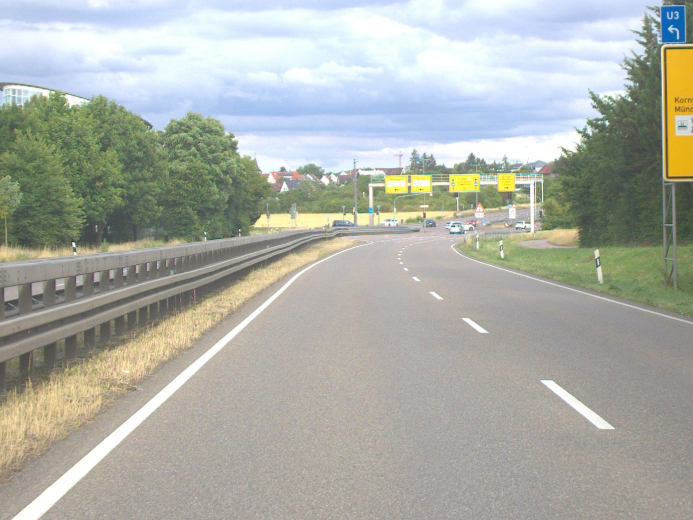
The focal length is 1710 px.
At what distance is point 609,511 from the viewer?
29.9ft

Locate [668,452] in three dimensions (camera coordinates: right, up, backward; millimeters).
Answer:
(2190, -1299, -11604)

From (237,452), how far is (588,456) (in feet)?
7.70

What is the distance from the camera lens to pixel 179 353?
19324 mm

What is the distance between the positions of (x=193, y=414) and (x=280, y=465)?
3.04 m

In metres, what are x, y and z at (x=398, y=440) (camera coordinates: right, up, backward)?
(0.37, -1.28, -12.20)

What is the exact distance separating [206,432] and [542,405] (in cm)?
328

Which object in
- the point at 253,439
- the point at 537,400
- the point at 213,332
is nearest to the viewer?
the point at 253,439

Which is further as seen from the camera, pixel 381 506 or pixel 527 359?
pixel 527 359

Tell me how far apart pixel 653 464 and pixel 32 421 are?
14.3ft

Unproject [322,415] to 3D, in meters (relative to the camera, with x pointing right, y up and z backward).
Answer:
(-0.19, -1.25, -13.88)

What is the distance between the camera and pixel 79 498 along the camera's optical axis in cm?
968

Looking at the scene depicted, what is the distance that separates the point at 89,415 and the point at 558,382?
5364 millimetres

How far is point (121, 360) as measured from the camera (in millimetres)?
18026

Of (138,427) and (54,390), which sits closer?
(138,427)

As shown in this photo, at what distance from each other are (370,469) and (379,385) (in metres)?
5.70

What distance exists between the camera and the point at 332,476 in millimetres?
10416

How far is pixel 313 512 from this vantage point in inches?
361

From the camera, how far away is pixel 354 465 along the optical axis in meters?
11.0

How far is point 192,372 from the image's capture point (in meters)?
17.6

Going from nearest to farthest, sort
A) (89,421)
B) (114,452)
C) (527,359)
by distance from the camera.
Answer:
(114,452) → (89,421) → (527,359)

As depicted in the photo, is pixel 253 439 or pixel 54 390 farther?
pixel 54 390

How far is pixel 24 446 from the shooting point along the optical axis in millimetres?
11345
